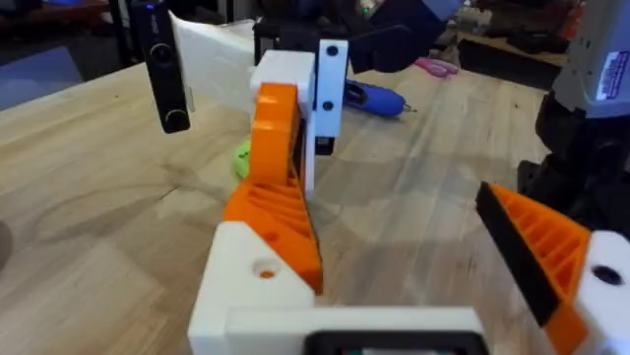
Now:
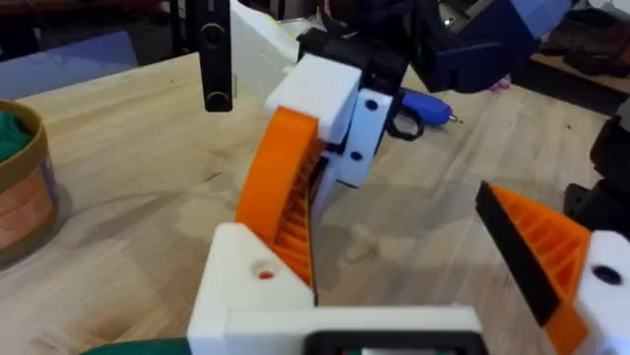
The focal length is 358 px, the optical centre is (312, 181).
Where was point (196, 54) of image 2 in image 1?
[144, 65]
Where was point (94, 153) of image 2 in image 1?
[36, 181]
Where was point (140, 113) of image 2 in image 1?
[84, 134]
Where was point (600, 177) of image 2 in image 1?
[548, 151]
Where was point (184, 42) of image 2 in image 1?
[131, 52]
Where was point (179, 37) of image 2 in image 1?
[126, 47]
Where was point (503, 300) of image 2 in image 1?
[470, 282]
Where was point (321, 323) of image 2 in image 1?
on the gripper
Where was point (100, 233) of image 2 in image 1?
[49, 267]
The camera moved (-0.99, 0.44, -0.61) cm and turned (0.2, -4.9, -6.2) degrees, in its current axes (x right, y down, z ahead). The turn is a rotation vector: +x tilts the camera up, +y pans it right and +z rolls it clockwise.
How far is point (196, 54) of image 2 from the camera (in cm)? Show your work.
In image 1: (144, 65)
Lens distortion: small
Without the rotation = (144, 65) rotated by (-0.2, 4.9, 6.2) degrees = (193, 55)
Disparity in x = 193 − 196 = -3 px, too small to triangulate
Depth ≈ 72.5 cm
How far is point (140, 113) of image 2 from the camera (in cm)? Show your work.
In image 1: (84, 134)
Lens distortion: small
Without the rotation = (84, 134) rotated by (-0.2, 4.9, 6.2) degrees = (131, 116)
Disparity in x = 131 − 140 = -9 px, too small to triangulate
Depth ≈ 52.3 cm
